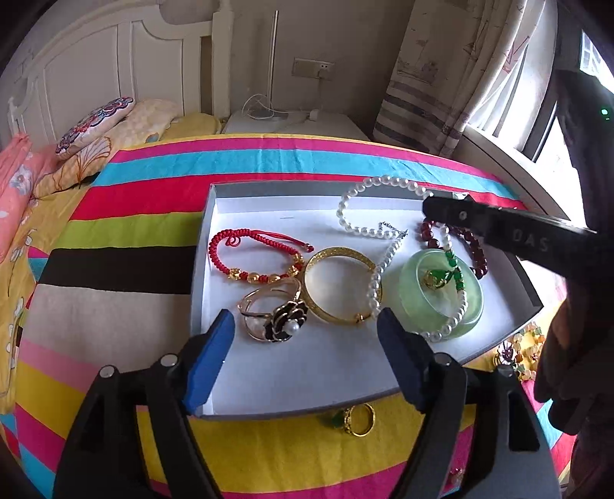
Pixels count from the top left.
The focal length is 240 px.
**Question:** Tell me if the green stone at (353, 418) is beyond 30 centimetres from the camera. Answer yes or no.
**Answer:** No.

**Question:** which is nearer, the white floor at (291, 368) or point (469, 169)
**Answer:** The white floor at (291, 368).

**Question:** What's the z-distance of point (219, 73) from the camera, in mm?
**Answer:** 692 millimetres.

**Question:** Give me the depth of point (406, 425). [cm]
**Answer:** 10.7 centimetres.

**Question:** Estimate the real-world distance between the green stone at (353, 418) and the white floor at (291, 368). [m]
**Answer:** 0.048 metres.

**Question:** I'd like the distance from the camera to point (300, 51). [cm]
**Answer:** 70.6 centimetres.

